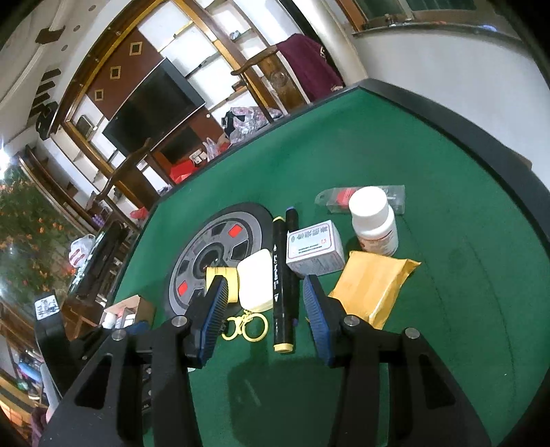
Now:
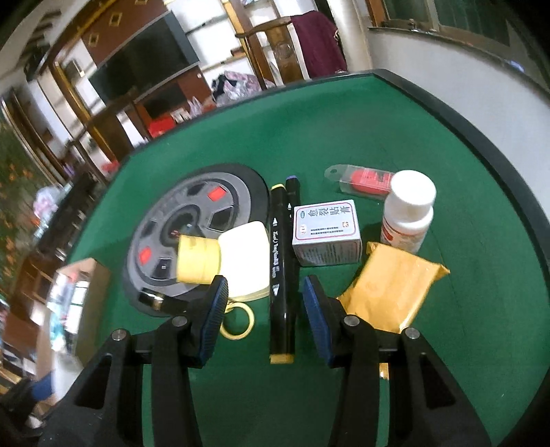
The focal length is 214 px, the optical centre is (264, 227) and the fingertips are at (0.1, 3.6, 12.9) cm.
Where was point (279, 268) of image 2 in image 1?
[278, 281]
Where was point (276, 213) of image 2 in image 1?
[276, 240]
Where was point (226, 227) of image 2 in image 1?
[244, 256]
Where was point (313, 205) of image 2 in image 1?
[301, 230]
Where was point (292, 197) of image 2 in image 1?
[290, 225]
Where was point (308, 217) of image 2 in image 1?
[296, 240]
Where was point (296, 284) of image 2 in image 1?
[295, 293]
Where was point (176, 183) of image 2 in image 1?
[201, 225]
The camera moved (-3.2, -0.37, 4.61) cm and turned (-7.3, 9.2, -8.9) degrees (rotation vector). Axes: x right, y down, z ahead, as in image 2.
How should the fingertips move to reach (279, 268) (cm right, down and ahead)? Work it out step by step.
Same point in image 1: (278, 281)
Lens distortion: small
With the camera's turn undone = (278, 281) rotated by (7.3, -9.2, 8.9) degrees = (237, 252)
Shift in x = 237 - 279 = -42 px
Pixels from centre = 237 - 264 = -27 px
Depth = (focal length * move right - pixels from centre * move ahead) / shift = (214 * (-3.2) - (-27) * 4.61) / (-42) = (-684.8 - (-124.47)) / (-42) = -560.33 / (-42) = 13.3 cm
Right of the camera = (x - centre x) * depth / focal length = (279 - 264) * 13.3 / 214 = 0.9 cm
Down from the camera = (y - centre y) * depth / focal length = (268 - 227) * 13.3 / 214 = 2.5 cm
Offset = (right, down, depth) - fingertips = (0.9, 2.5, 13.3) - (0.1, 3.6, 12.9) = (0.8, -1.1, 0.4) cm
If I closed now, would that point be between the fingertips? maybe
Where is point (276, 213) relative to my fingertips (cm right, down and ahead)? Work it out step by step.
Same point in image 1: (276, 240)
Lens distortion: small
With the camera's turn undone = (276, 240) rotated by (7.3, -9.2, 8.9) degrees = (242, 212)
Shift in x = 242 - 276 = -34 px
Pixels from centre = 242 - 264 = -22 px
Depth = (focal length * move right - pixels from centre * move ahead) / shift = (214 * (-3.2) - (-22) * 4.61) / (-34) = (-684.8 - (-101.42)) / (-34) = -583.38 / (-34) = 17.2 cm
Right of the camera = (x - centre x) * depth / focal length = (276 - 264) * 17.2 / 214 = 1.0 cm
Down from the camera = (y - centre y) * depth / focal length = (213 - 227) * 17.2 / 214 = -1.1 cm
Offset = (right, down, depth) - fingertips = (1.0, -1.1, 17.2) - (0.1, 3.6, 12.9) = (0.9, -4.7, 4.3) cm
If I closed now, would that point be between the fingertips? no
